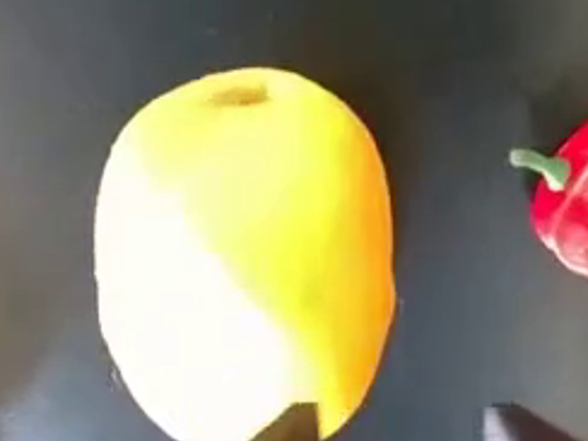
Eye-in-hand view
Input: What depth does the camera see pixel (247, 367) at? Tell me briefly.
Output: Approximately 12.0 cm.
Input: Tell me the distance from the viewpoint to pixel (189, 218). Tell me briefly.
Output: Looks like 11.8 cm.
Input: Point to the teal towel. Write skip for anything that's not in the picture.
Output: skip
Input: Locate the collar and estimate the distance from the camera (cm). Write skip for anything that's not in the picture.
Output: skip
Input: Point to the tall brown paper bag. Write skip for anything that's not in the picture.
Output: skip
